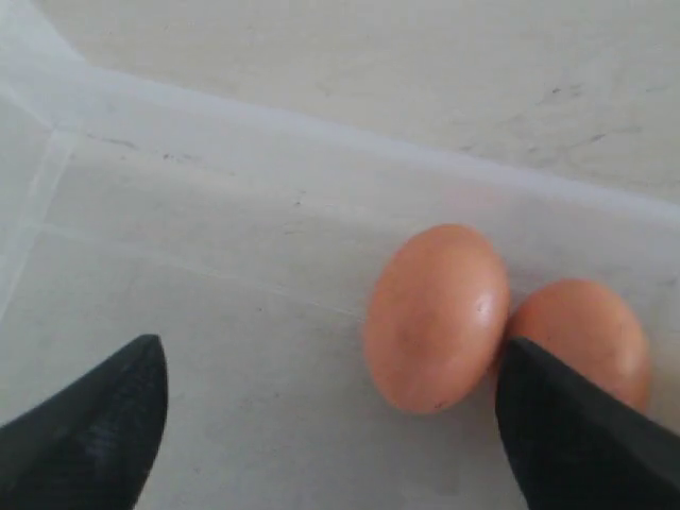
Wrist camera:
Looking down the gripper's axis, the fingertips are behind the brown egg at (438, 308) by 3.5 centimeters.
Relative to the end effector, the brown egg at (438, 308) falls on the right.
